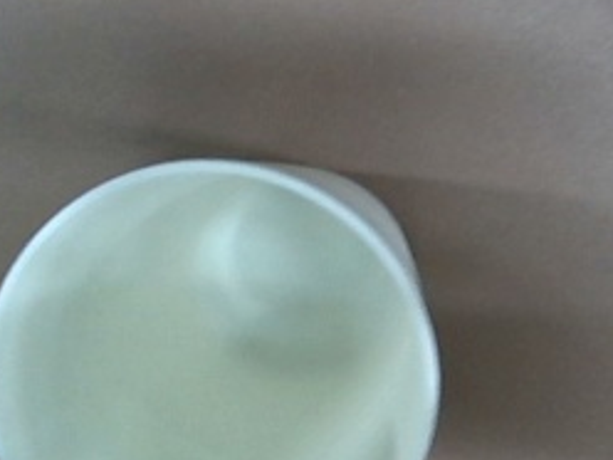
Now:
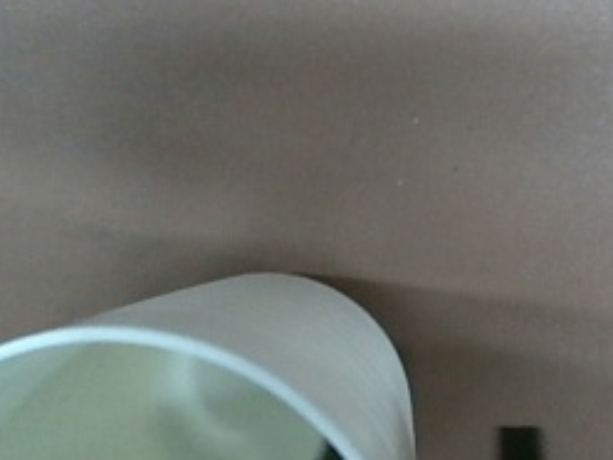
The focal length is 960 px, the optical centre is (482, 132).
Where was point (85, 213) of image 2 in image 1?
[134, 123]
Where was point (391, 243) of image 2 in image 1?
[392, 145]
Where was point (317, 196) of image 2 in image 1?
[330, 107]
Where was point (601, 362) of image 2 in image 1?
[567, 242]
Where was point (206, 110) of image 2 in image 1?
[236, 35]
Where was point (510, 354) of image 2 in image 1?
[491, 237]
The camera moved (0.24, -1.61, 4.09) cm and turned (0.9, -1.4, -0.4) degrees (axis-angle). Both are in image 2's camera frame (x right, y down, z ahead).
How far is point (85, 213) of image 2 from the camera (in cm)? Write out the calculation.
Match in image 1: (134, 123)
Lens distortion: small
Corrected for the turn = (134, 123) rotated by (-0.9, 1.4, 0.4) degrees = (160, 136)
Disparity in y = 136 - 213 = -77 px
Pixels from centre = 136 - 132 = 4 px
Depth = (focal length * move down - pixels from centre * move ahead) / disparity = (960 * (-1.61) - 4 * 4.09) / (-77) = (-1545.6 - 16.36) / (-77) = -1561.96 / (-77) = 20.3 cm
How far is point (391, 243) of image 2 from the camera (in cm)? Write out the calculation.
Match in image 1: (392, 145)
Lens distortion: small
Corrected for the turn = (392, 145) rotated by (-0.9, 1.4, 0.4) degrees = (415, 160)
Disparity in y = 160 - 243 = -83 px
Pixels from centre = 160 - 132 = 28 px
Depth = (focal length * move down - pixels from centre * move ahead) / disparity = (960 * (-1.61) - 28 * 4.09) / (-83) = (-1545.6 - 114.52) / (-83) = -1660.12 / (-83) = 20.0 cm
